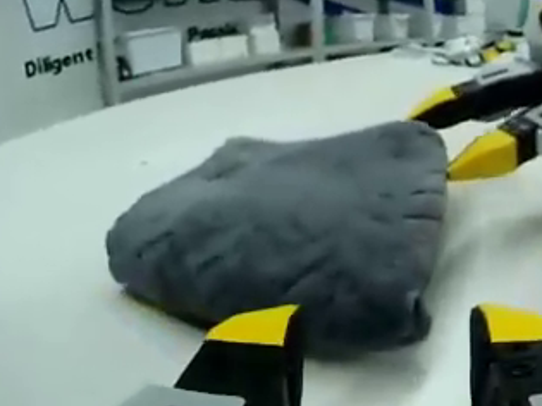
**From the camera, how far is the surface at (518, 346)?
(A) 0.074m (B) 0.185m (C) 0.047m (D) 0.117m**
A

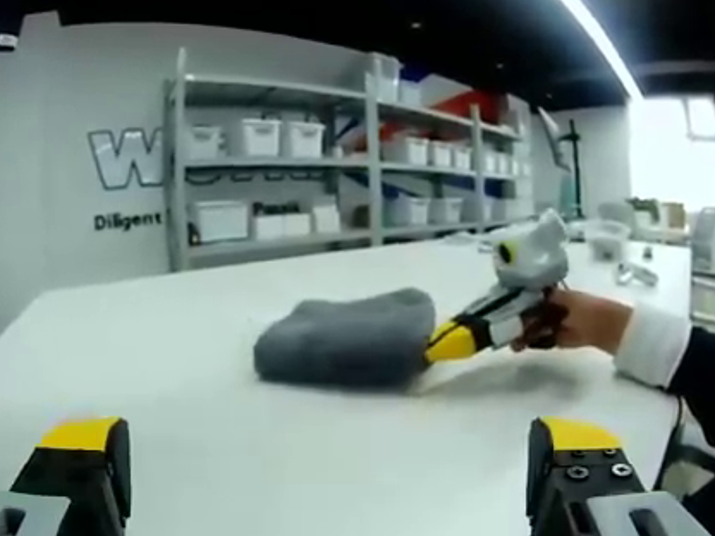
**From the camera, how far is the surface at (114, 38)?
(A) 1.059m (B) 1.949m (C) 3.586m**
B

